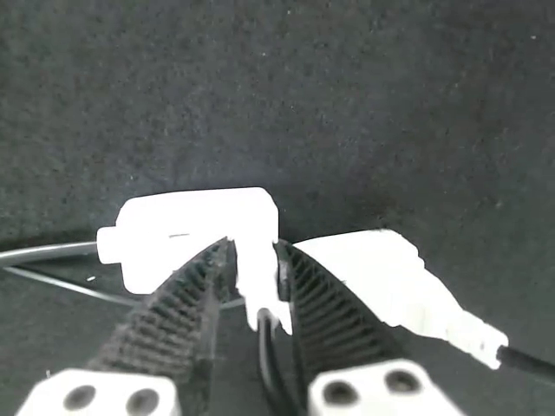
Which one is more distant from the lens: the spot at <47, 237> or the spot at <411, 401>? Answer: the spot at <47, 237>
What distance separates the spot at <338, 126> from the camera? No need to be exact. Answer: 13 cm
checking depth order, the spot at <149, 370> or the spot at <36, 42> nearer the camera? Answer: the spot at <149, 370>
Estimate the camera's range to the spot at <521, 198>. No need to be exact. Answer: 16 cm
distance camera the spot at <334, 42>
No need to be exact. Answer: 12 cm
